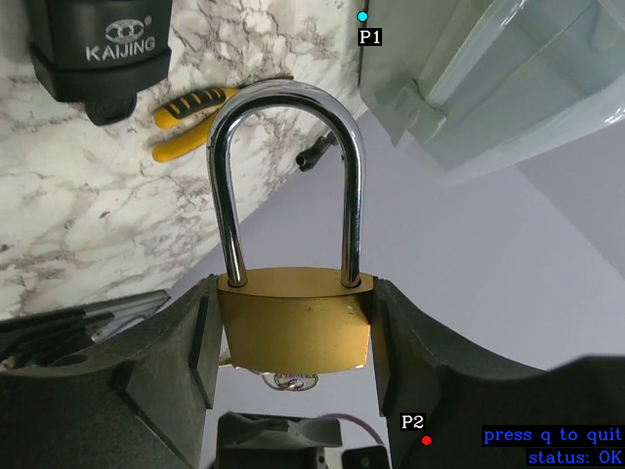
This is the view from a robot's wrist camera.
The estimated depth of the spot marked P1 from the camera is 391 mm.
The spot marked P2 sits 73 mm from the camera.
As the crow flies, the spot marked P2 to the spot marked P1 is 417 mm.
